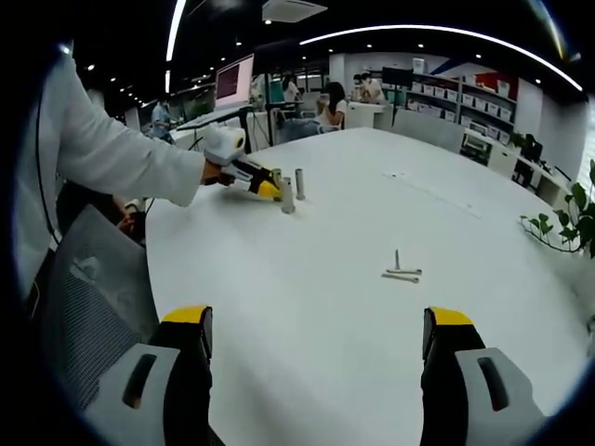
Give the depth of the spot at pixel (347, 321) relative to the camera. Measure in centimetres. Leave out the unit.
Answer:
19.3
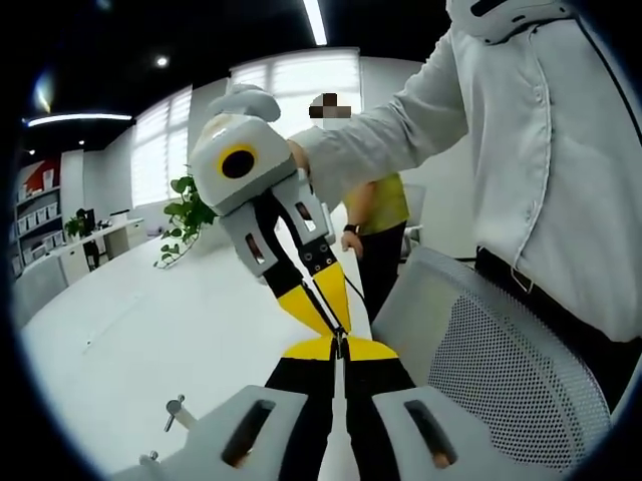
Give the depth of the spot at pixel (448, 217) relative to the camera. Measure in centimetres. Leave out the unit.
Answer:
211.7
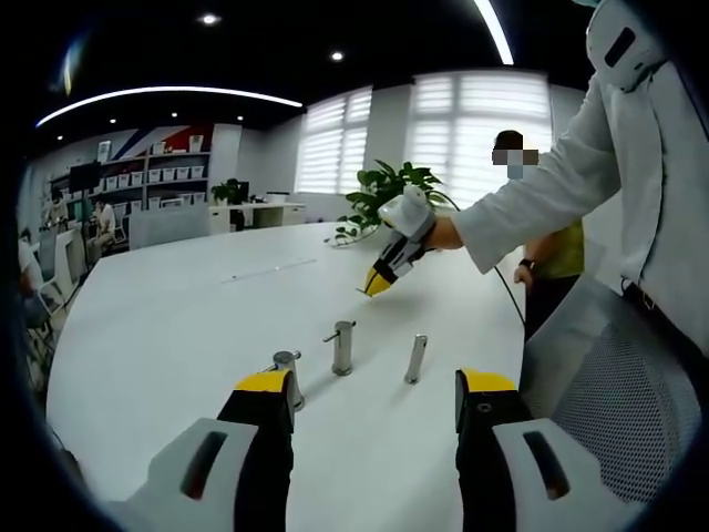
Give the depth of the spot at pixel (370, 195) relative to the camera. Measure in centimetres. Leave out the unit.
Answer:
87.5
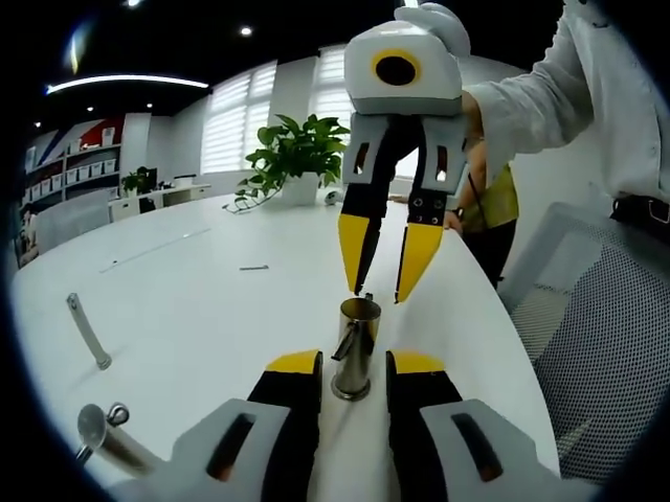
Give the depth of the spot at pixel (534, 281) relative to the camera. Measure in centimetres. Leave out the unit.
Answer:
20.9
